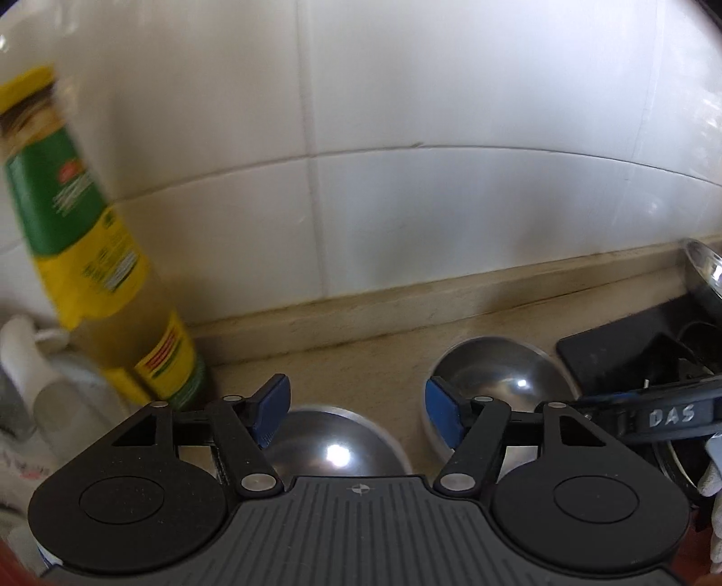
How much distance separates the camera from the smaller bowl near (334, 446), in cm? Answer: The depth of the smaller bowl near (334, 446) is 18.8 cm.
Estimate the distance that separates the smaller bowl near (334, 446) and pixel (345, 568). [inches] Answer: The 3D distance between the smaller bowl near (334, 446) and pixel (345, 568) comes to 6.2 in.
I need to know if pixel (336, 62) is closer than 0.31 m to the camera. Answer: Yes.
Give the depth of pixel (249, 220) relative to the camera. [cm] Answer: The camera is separated from pixel (249, 220) by 21.3 cm.
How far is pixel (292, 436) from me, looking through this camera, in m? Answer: In this image, the depth of pixel (292, 436) is roughly 0.188 m.
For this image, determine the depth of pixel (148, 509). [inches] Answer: The range from the camera to pixel (148, 509) is 1.8 in.
